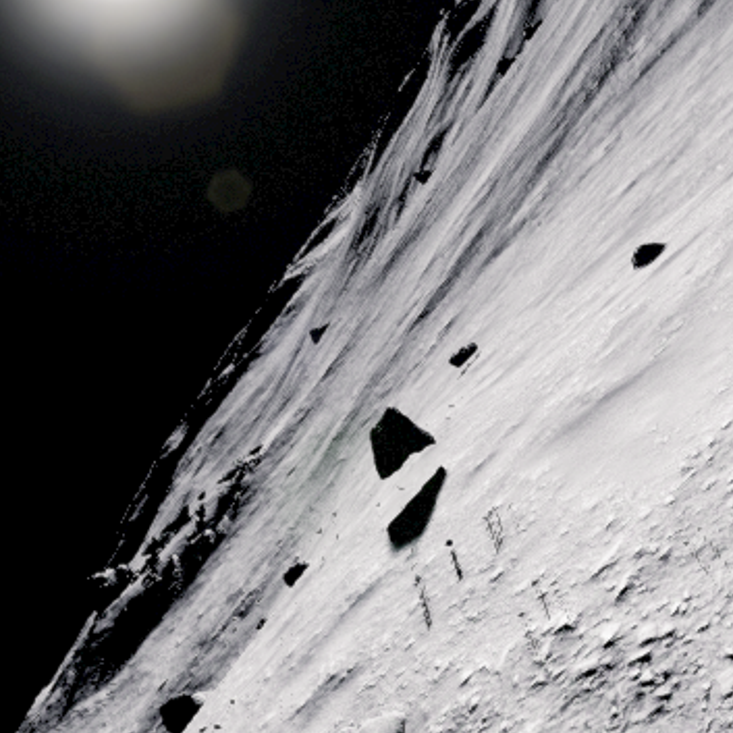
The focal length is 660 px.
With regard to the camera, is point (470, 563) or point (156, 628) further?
point (156, 628)

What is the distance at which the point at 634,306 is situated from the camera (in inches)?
224

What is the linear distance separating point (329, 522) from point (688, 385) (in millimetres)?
13459

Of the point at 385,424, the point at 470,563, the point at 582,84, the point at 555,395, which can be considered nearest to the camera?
the point at 470,563

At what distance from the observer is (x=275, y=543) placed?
1015 inches

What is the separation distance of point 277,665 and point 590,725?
3.98 metres

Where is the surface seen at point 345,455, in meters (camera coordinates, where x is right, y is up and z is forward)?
(-0.81, -2.75, 22.55)

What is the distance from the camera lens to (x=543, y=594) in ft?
10.7

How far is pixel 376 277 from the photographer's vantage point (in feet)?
162

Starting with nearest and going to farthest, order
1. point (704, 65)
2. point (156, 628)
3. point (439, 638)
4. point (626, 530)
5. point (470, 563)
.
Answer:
point (626, 530) < point (439, 638) < point (470, 563) < point (704, 65) < point (156, 628)

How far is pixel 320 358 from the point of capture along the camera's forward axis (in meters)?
53.8

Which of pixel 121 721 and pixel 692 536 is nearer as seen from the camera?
pixel 692 536

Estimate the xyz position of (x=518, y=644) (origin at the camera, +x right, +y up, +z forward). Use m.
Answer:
(0.59, -1.10, 3.09)

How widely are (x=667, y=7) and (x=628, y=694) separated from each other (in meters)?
19.4

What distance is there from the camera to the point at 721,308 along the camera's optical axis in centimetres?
424

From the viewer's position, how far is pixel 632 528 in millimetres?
3105

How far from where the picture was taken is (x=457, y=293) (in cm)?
2101

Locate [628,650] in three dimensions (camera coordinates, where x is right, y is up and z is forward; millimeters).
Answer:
(817, -889, 2512)

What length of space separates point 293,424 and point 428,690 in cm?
3948

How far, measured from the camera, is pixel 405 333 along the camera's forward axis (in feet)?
86.0

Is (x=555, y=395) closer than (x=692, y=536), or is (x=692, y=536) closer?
(x=692, y=536)

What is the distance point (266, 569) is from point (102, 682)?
19015 mm

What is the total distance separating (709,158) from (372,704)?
7.92 m
